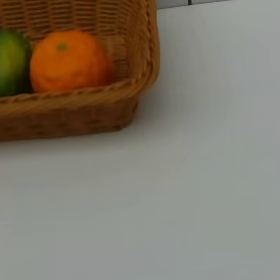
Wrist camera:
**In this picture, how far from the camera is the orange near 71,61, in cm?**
roughly 52.6 centimetres

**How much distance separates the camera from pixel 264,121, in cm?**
roughly 54.7 centimetres

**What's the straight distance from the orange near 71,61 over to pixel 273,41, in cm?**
roughly 21.9 centimetres

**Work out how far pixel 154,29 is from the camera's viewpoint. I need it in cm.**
roughly 55.3 centimetres

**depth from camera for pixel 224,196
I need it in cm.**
roughly 49.1 centimetres

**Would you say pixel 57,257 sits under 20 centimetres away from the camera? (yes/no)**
no

